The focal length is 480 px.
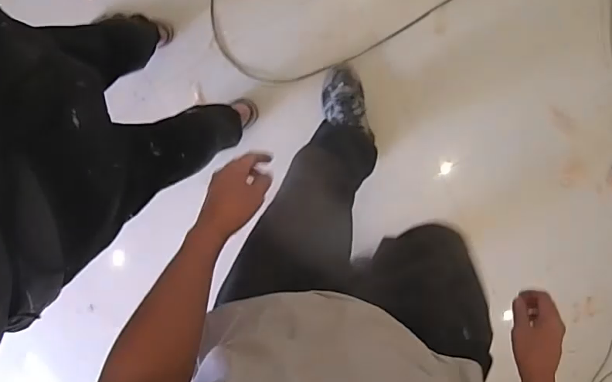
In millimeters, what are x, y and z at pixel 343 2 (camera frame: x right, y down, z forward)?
(92, -507, 1200)

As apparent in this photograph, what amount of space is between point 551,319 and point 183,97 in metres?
1.080

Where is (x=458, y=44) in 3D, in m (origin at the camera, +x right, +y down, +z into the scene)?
(0.409, -0.408, 1.208)

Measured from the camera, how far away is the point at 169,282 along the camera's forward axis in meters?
0.476

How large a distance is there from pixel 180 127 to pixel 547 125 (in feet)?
3.290

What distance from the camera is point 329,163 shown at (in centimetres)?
86.2

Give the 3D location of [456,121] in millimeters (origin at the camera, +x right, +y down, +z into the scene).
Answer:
(413, -196, 1254)

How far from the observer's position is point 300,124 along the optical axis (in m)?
1.287

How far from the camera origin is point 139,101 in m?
1.312

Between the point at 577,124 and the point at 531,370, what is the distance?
3.165 feet

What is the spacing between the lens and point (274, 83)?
1267 millimetres

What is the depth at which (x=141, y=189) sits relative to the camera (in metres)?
0.790

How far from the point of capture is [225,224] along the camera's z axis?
1.829 ft

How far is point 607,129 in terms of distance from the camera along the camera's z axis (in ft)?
4.016

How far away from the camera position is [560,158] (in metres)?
1.261
